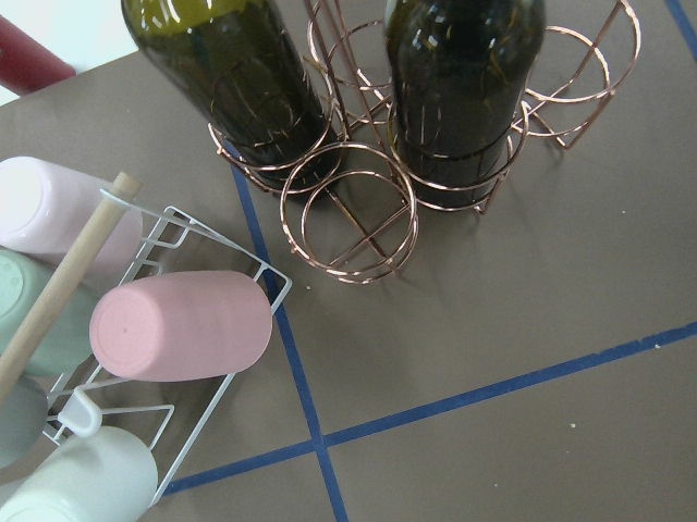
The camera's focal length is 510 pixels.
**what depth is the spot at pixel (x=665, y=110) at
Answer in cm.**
approx. 41.3 cm

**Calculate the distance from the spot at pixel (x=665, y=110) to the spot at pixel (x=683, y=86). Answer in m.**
approx. 0.025 m

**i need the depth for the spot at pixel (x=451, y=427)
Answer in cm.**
approx. 40.3 cm

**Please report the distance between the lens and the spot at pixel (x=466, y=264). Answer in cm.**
approx. 41.8 cm

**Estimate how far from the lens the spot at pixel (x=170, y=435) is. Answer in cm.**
approx. 43.3 cm

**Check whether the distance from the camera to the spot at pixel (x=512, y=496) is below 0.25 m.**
no

